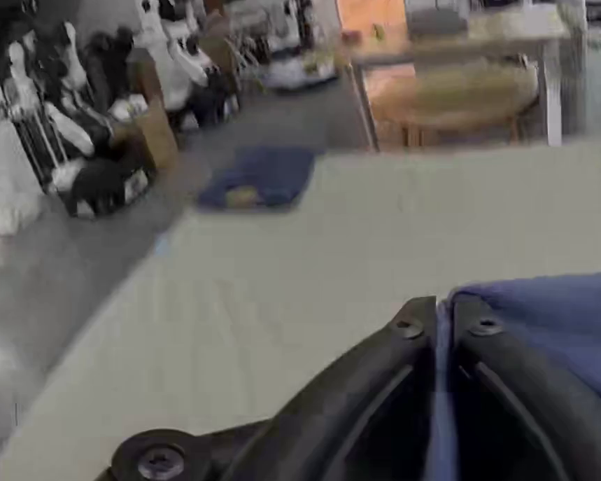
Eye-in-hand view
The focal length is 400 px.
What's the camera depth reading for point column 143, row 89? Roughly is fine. 14 ft
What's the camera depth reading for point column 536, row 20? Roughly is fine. 4 ft
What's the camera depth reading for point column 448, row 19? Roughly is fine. 4 ft
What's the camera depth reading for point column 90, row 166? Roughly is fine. 8 ft
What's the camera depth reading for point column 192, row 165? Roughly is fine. 9 ft
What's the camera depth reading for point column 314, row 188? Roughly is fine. 3 ft
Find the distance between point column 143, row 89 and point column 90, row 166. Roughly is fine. 7 ft
